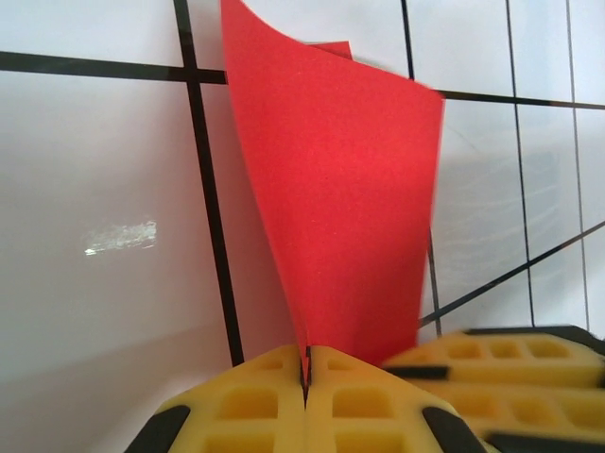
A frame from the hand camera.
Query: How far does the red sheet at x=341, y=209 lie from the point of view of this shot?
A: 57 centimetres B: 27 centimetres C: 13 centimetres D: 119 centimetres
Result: C
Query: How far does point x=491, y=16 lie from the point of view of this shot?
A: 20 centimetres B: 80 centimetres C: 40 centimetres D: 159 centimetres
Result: A
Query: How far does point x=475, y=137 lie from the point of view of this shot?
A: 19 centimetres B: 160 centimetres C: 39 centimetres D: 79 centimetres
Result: A
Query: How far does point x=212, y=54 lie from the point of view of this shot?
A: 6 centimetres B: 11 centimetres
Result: B
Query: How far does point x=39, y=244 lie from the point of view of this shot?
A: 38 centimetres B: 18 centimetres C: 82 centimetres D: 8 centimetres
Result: D
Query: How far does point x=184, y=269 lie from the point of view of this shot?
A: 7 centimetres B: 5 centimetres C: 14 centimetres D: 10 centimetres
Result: D
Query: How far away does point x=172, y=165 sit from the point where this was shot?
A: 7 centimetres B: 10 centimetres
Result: B
